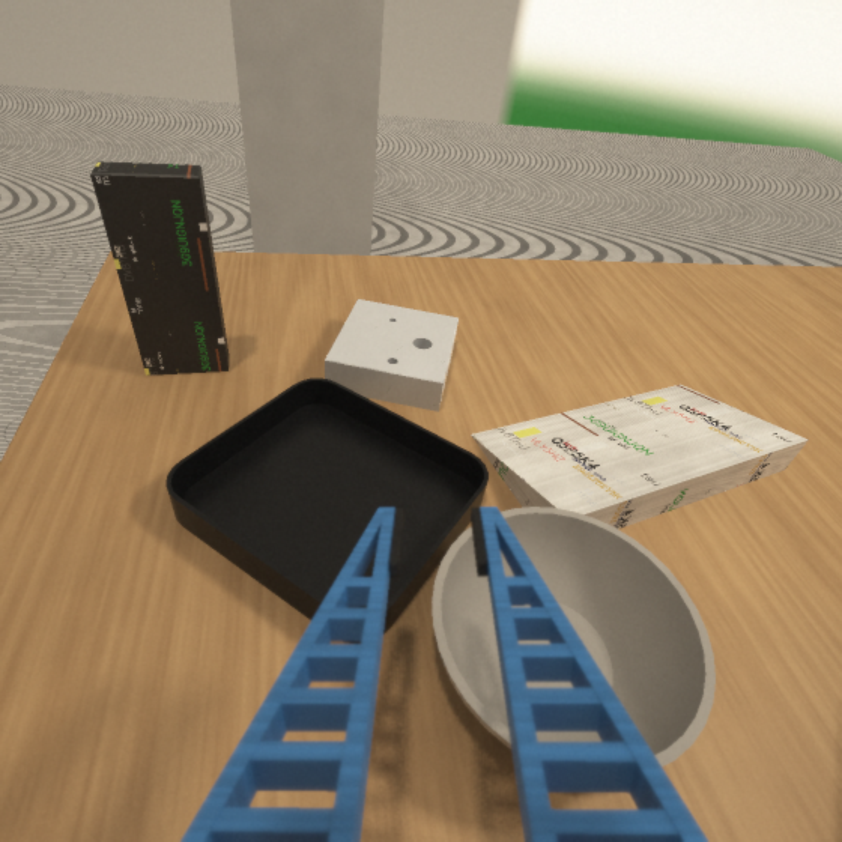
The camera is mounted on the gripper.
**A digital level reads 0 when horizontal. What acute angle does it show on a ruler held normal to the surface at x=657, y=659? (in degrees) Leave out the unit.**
34

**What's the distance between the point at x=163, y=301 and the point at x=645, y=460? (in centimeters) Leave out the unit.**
24.5

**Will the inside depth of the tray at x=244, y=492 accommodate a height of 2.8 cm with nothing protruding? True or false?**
false

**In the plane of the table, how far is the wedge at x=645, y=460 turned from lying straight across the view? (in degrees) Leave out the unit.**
24

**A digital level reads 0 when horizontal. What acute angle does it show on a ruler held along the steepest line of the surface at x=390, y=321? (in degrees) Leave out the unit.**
0

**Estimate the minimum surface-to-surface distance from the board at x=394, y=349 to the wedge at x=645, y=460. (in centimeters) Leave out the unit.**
2.3

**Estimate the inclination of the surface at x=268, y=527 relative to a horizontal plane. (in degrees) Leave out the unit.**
0

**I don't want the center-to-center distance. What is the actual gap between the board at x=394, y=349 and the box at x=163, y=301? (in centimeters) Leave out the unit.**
5.4

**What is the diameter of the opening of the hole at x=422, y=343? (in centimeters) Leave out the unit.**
1.1

